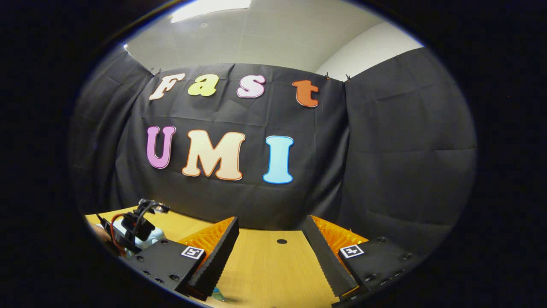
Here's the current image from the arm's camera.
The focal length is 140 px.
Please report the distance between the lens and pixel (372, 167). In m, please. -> Approximately 0.656 m.
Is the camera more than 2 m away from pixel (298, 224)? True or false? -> false
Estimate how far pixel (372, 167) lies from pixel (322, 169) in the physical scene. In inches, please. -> Around 12.9 in.
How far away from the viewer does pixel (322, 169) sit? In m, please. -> Pixel (322, 169) sits about 0.838 m away.
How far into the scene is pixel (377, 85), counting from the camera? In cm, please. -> Estimated at 61.5 cm.
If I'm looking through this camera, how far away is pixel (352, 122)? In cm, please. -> The camera is 86.8 cm from pixel (352, 122).
